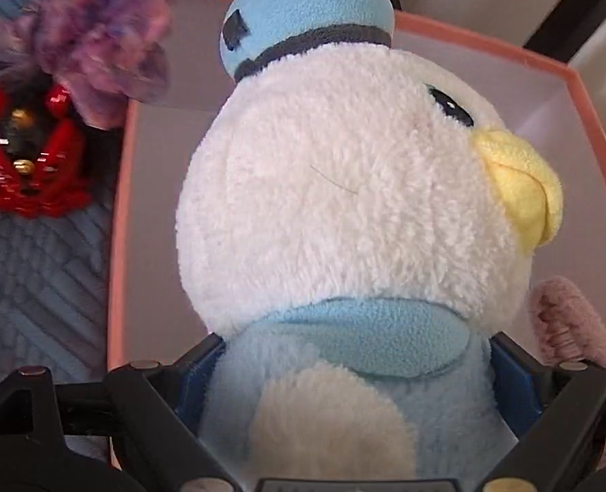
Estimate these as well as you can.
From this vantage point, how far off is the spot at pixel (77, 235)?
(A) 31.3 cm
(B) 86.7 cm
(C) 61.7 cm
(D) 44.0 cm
(A) 31.3 cm

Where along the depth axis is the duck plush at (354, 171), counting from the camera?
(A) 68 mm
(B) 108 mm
(B) 108 mm

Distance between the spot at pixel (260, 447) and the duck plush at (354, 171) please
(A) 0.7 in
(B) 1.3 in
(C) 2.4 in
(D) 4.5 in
(C) 2.4 in

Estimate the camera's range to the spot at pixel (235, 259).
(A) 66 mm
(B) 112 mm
(B) 112 mm

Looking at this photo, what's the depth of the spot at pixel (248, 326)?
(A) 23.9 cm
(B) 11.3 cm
(B) 11.3 cm

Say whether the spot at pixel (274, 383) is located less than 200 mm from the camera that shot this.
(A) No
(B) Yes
(B) Yes

